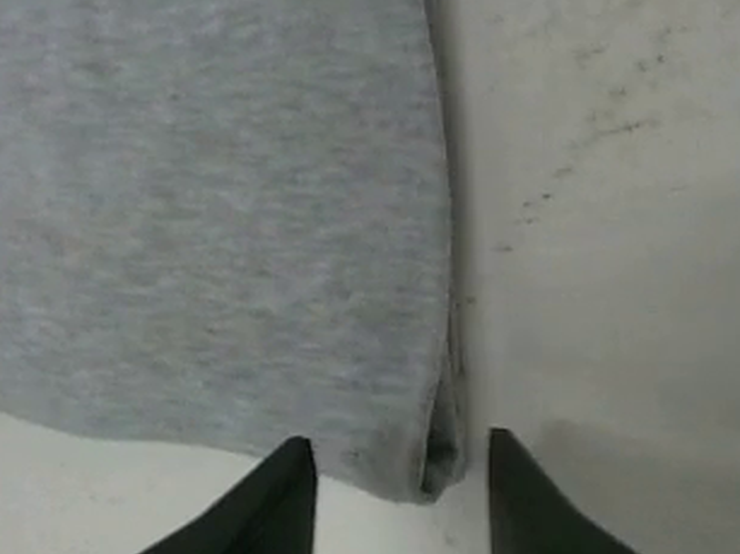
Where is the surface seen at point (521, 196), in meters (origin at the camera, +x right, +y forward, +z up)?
(0.025, 0.153, 0.013)

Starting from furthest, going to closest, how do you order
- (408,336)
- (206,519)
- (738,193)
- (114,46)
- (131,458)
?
(131,458)
(114,46)
(408,336)
(738,193)
(206,519)

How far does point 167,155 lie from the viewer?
0.658 ft

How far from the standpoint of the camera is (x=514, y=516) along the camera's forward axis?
11.3cm

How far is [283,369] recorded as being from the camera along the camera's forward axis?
0.188m

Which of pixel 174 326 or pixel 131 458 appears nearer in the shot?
pixel 174 326

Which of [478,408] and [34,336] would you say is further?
[34,336]

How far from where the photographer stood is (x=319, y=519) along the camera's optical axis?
201 millimetres

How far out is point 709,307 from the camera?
135 millimetres

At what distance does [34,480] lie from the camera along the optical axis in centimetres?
28.1

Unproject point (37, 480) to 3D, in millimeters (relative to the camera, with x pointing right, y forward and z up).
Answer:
(-97, 281, -60)

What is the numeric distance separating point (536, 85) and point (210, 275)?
0.271 feet

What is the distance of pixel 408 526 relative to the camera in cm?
18.4

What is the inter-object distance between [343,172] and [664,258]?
6.0 cm

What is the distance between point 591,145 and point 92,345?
0.136m

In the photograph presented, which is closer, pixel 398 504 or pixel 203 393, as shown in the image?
pixel 398 504

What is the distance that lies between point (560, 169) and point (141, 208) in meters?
0.100

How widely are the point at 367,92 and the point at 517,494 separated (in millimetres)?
78

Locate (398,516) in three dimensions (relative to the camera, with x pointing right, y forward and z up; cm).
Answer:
(0.6, 18.6, -4.8)

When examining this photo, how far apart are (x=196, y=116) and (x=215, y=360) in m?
0.050

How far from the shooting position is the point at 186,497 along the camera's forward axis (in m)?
0.232

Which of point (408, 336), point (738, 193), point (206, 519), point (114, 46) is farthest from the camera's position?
point (114, 46)

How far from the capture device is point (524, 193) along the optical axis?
153mm
